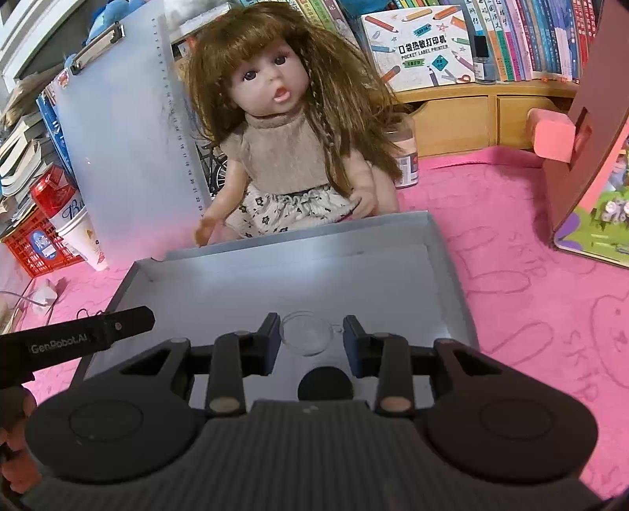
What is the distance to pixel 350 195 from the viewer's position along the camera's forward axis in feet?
0.831

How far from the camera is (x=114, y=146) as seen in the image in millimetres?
295

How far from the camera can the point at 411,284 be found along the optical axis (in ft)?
0.678

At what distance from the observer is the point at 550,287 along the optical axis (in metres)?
0.164

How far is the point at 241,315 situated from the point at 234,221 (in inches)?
4.51

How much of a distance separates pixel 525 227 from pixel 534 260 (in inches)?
1.62

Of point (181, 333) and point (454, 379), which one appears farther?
point (181, 333)

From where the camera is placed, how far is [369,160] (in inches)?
10.03

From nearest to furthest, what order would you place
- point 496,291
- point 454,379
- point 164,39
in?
point 454,379 → point 496,291 → point 164,39

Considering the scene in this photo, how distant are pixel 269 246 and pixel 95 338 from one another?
0.523 feet

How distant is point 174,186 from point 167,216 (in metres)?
0.043

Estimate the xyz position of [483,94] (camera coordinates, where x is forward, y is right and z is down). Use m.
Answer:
(0.261, 0.200, -0.180)

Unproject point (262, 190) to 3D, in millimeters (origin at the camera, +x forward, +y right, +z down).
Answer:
(303, -51, -63)

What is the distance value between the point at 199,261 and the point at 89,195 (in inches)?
9.42

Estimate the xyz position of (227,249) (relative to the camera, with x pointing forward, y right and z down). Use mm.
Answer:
(259, -75, 0)

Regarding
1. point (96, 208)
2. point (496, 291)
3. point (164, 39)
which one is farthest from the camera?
point (96, 208)

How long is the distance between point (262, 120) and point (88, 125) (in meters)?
0.268

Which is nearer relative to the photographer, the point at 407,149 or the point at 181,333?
the point at 181,333

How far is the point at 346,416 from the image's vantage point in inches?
2.08

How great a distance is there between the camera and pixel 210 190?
0.982ft

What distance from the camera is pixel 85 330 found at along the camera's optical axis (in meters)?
0.116

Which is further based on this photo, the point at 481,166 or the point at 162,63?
the point at 481,166

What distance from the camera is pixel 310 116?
239 mm
